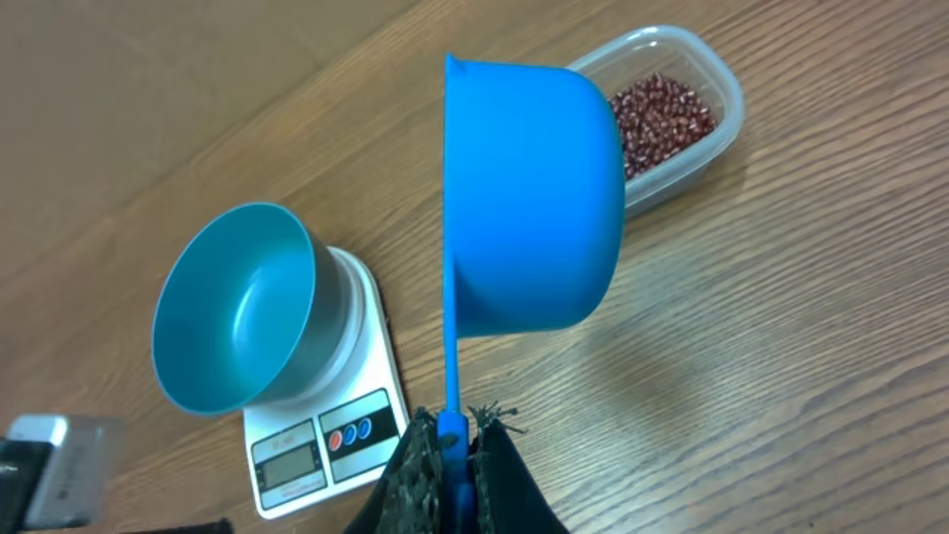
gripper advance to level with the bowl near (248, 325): 0.304 m
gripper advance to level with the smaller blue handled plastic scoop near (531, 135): 0.028 m
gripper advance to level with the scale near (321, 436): 0.227 m
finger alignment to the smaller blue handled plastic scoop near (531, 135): 0.012 m to the right; 0.054 m up
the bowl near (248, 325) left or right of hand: Left
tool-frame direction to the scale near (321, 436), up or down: Down
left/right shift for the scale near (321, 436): 0.124 m to the left
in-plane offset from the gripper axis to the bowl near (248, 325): 0.206 m to the left; 0.162 m down
